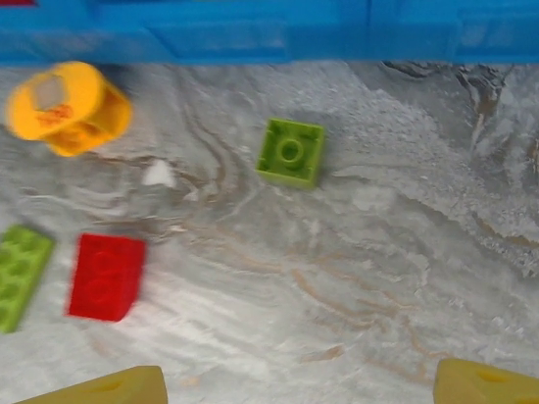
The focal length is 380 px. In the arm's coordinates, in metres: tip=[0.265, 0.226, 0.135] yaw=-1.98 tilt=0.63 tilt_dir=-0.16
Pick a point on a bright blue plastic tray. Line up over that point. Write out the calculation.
Bright blue plastic tray: pixel (99, 31)
Going straight down, the gripper lands at: (338, 335)
Error right in the picture ≈ -0.114 m
Error up in the picture ≈ 0.160 m
Picture right, in the arm's axes = (cos(yaw), sin(yaw)) = (cos(-1.98), sin(-1.98)) = (-0.398, -0.917)
Picture up, in the arm's axes = (-sin(yaw), cos(yaw)) = (0.917, -0.398)
Move = error right × picture right + error up × picture up = -0.114 × (-0.398, -0.917) + 0.160 × (0.917, -0.398) = (0.192, 0.041) m
Target = tip + move = (0.265, 0.226) + (0.192, 0.041) = (0.457, 0.267) m
Distance to move = √(0.192² + 0.041²) = 0.196 m
Lined up before moving (within 0.02 m)? 0.196 ≥ 0.02, so no
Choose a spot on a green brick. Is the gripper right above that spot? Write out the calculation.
Green brick: pixel (290, 157)
Going straight down, the gripper lands at: (338, 335)
Error right in the picture ≈ -0.021 m
Error up in the picture ≈ 0.098 m
Picture right, in the arm's axes = (cos(yaw), sin(yaw)) = (cos(-1.98), sin(-1.98)) = (-0.398, -0.917)
Picture up, in the arm's axes = (-sin(yaw), cos(yaw)) = (0.917, -0.398)
Move = error right × picture right + error up × picture up = -0.021 × (-0.398, -0.917) + 0.098 × (0.917, -0.398) = (0.098, -0.020) m
Target = tip + move = (0.265, 0.226) + (0.098, -0.020) = (0.363, 0.206) m
Distance to move = √(0.098² + (-0.020)²) = 0.100 m
Lined up (within 0.02 m)? 0.100 ≥ 0.02, so no
